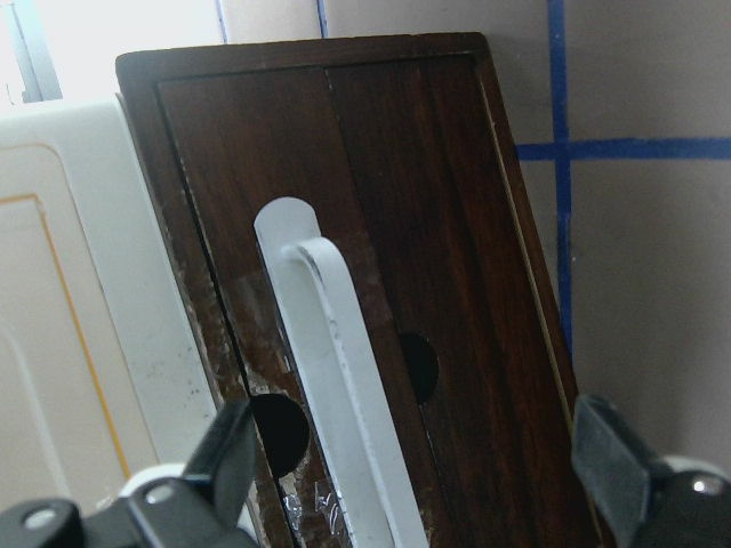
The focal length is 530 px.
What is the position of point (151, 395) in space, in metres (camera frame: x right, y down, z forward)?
(-0.089, 0.049, 0.213)

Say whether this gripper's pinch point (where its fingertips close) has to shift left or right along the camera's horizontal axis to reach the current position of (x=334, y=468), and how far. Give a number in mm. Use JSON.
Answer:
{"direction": "left", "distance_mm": 29}

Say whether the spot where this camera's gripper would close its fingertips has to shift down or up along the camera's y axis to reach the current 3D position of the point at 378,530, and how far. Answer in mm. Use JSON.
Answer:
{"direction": "down", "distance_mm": 77}

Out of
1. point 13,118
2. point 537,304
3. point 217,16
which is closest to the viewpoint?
point 13,118

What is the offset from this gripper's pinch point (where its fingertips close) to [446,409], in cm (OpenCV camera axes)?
(2.5, 3.3, 11.8)

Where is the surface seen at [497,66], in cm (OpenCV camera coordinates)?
(7.0, -11.8, 30.7)

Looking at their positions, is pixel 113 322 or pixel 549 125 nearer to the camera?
pixel 113 322

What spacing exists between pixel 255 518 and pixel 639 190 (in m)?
0.232

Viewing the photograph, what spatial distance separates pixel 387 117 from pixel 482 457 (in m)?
0.186

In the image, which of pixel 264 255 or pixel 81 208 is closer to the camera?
pixel 81 208

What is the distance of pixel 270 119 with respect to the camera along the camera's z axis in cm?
23.9

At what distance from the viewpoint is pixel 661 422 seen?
291 mm

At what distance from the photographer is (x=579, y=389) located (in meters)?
0.328

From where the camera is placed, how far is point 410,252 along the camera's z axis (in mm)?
274

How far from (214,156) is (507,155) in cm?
16.8

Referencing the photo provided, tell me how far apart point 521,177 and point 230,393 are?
0.202m

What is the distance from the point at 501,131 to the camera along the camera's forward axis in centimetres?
30.8

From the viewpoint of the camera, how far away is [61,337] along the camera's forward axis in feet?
0.655

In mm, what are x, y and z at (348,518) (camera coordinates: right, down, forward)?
(-12, 110, 238)

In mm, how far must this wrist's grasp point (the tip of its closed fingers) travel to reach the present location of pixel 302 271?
92

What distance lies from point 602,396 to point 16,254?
0.305 meters

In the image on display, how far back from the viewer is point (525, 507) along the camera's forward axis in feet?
0.980

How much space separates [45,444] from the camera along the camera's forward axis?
0.641 feet

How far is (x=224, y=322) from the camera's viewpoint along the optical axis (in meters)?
0.223

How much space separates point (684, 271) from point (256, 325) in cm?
20.2

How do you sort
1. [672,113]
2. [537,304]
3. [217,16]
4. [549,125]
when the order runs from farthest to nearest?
[217,16] > [537,304] > [549,125] > [672,113]

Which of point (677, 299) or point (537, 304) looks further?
point (537, 304)
